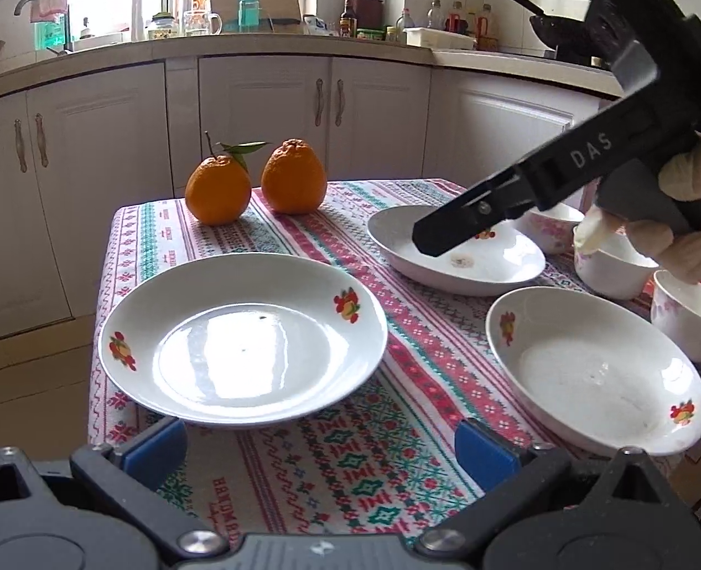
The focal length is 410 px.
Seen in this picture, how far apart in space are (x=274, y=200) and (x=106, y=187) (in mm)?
732

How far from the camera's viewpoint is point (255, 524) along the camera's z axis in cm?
16.3

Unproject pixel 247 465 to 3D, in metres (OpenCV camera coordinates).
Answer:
(-0.053, 0.092, 0.194)

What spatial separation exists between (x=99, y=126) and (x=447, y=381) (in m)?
1.043

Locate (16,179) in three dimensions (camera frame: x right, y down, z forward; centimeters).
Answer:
(-85.7, -30.3, 79.1)

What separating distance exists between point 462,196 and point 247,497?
170mm

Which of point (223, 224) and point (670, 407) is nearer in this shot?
point (670, 407)

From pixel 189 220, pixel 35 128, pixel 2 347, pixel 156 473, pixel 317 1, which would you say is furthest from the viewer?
pixel 317 1

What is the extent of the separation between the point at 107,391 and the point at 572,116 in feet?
3.557

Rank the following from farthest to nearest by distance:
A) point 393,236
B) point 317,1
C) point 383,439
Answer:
1. point 317,1
2. point 393,236
3. point 383,439

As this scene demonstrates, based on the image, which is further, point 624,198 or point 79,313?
point 79,313

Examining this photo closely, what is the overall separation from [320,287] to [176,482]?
0.596 ft

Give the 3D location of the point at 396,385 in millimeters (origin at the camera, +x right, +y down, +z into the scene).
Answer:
(30, 64, 259)

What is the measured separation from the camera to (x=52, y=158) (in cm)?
82.9

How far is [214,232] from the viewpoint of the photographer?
0.457m

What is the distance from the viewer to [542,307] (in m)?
0.316

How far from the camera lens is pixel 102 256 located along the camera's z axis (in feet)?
3.354

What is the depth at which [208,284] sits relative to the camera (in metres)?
0.313

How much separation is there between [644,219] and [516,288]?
0.168 m

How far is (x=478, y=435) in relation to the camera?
0.118 meters

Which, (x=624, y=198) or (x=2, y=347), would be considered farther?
(x=2, y=347)

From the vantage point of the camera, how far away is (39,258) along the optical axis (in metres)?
0.914

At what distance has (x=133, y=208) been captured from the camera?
0.526m
